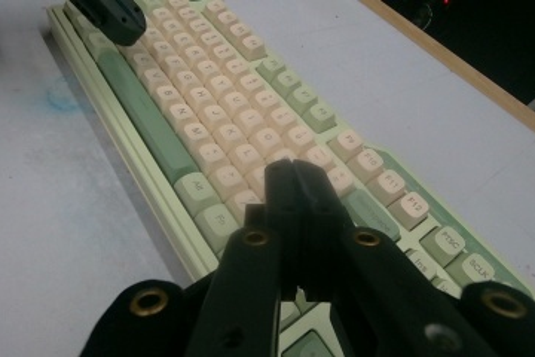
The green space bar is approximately 17 mm in width.
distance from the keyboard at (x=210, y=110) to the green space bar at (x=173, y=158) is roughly 45 mm
